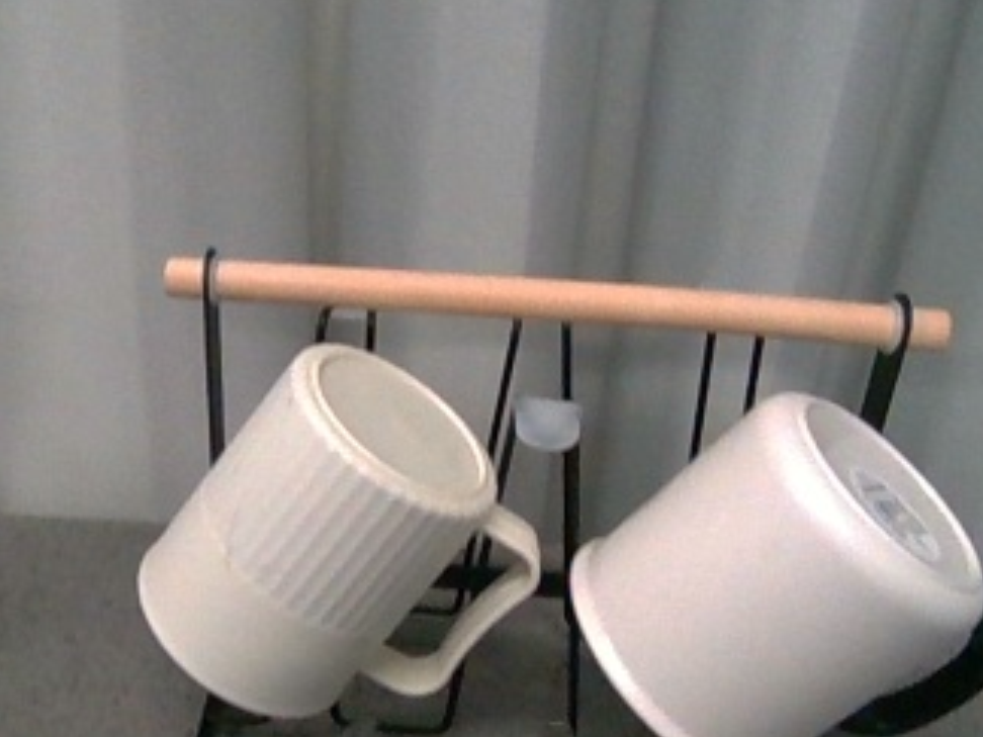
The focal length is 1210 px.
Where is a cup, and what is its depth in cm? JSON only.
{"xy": [353, 486], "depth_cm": 34.1}
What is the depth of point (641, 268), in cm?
53.8
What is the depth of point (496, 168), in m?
0.478
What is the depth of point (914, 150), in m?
0.491
